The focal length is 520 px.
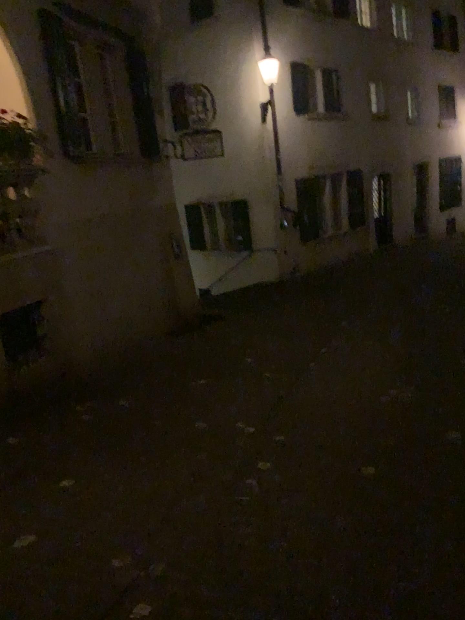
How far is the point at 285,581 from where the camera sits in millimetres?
2326

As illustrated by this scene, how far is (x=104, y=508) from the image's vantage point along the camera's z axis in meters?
3.11

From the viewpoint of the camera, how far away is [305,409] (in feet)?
15.1

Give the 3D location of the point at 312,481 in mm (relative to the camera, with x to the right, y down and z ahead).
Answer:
(509, 1124, 3246)

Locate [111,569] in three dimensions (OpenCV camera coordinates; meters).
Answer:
(-0.59, 1.31, 2.54)

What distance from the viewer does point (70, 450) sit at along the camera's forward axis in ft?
13.0

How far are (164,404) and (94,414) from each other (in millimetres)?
651

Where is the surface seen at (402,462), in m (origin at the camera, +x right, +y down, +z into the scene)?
(1.12, 1.05, 3.39)

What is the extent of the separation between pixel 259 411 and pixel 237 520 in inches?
69.8

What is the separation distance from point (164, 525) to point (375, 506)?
1.18m

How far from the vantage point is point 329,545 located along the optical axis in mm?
2562

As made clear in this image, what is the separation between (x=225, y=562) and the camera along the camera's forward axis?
2.51m

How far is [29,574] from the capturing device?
8.26ft

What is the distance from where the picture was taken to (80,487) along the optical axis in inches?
133

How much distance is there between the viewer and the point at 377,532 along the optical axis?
262 centimetres
